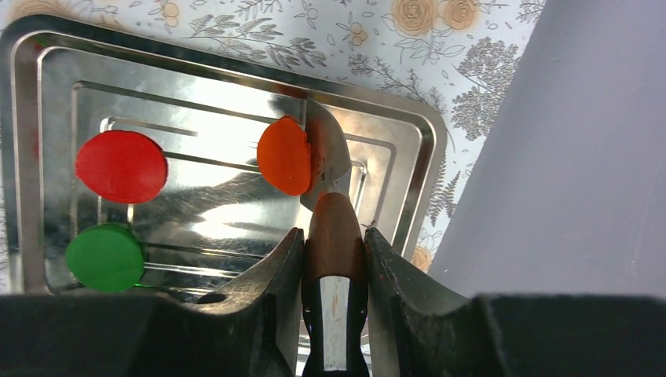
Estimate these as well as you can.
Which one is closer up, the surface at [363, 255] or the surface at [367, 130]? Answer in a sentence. The nearer one is the surface at [363, 255].
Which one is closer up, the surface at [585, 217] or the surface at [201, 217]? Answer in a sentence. The nearer one is the surface at [585, 217].
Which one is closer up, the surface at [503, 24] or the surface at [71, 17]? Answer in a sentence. The nearer one is the surface at [71, 17].
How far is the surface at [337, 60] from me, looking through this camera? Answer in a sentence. I'd estimate 0.282 m.
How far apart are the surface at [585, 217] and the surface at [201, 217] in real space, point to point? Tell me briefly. Looks like 0.306 m.
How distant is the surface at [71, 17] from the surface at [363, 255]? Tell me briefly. Best guess: 0.276 m.
